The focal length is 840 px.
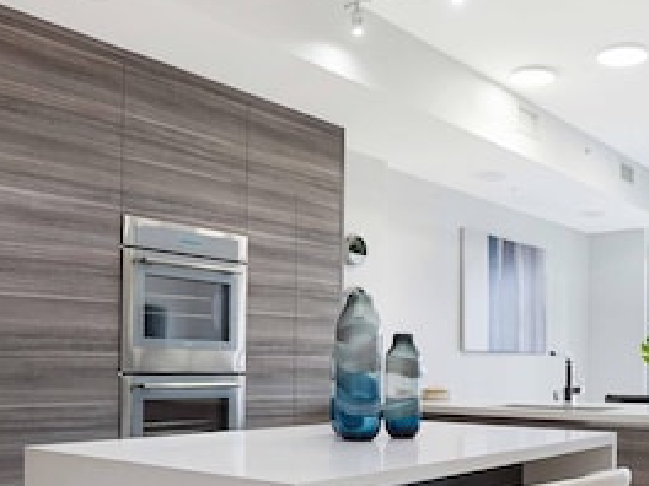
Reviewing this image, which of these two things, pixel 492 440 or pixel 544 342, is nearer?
pixel 492 440

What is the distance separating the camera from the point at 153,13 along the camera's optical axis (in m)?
3.42

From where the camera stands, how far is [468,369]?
21.3 ft

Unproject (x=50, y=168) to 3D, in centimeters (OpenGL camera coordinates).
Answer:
(-107, 28, -351)

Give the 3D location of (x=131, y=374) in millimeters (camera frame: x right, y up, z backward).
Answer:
(-830, -582, -3695)

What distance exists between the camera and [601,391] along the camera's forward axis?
26.6 feet

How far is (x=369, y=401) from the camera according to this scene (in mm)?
2248

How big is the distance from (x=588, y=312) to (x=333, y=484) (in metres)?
7.31

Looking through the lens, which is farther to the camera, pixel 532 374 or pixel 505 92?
pixel 532 374

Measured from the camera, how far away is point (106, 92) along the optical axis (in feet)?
12.3

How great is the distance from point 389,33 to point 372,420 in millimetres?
2691

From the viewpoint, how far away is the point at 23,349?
3.32 metres

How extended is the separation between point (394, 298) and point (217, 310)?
6.51 ft

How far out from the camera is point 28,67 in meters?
3.48

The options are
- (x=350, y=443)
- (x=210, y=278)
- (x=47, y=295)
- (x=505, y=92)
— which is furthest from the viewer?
(x=505, y=92)

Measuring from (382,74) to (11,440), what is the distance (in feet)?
8.02

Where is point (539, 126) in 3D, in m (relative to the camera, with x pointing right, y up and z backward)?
(1.46, 0.78, -5.68)

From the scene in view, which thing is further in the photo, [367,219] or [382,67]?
[367,219]

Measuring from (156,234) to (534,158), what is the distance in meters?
2.83

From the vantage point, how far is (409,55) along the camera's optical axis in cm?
456

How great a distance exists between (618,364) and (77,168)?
6.14m

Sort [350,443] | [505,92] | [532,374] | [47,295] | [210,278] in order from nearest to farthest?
[350,443] → [47,295] → [210,278] → [505,92] → [532,374]

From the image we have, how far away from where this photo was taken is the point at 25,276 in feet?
11.0
